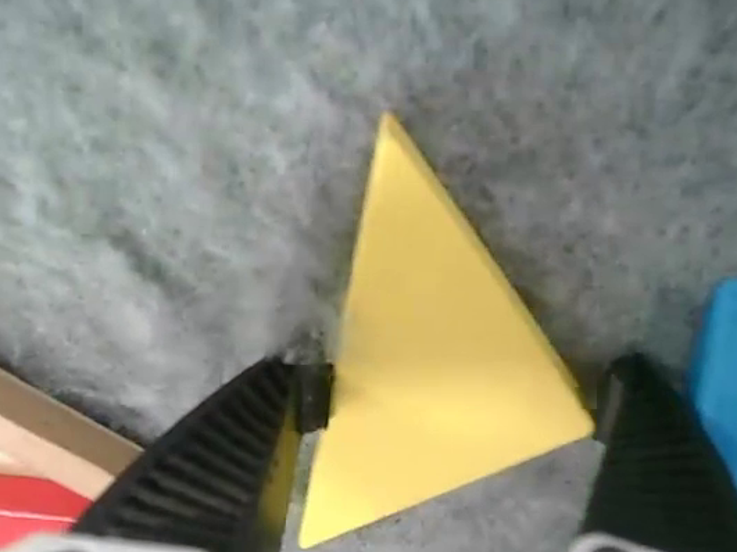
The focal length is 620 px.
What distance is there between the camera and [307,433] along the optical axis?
123 mm

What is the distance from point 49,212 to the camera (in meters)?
0.100

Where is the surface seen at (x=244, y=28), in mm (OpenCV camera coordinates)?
(-16, -33, 83)

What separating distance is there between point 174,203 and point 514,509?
9.2 centimetres

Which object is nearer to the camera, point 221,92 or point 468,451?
point 221,92

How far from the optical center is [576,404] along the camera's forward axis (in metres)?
0.109

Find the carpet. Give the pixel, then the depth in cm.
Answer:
(140, 88), 8.8 cm

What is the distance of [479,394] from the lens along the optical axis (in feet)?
0.363

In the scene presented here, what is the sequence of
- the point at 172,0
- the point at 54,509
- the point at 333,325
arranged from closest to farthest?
the point at 172,0 < the point at 333,325 < the point at 54,509

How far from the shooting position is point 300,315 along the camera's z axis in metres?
0.108

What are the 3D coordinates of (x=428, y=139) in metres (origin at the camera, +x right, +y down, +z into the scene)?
(0.009, -0.020, 0.089)

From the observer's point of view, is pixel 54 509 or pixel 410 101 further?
pixel 54 509

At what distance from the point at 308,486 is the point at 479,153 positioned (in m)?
0.079

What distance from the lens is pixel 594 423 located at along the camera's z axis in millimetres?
111

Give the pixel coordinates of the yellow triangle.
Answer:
(430, 380)

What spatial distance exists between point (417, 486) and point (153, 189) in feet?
0.241

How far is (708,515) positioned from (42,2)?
0.110 meters

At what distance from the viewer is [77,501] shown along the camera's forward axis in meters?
0.131

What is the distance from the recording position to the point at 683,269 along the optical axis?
98 millimetres
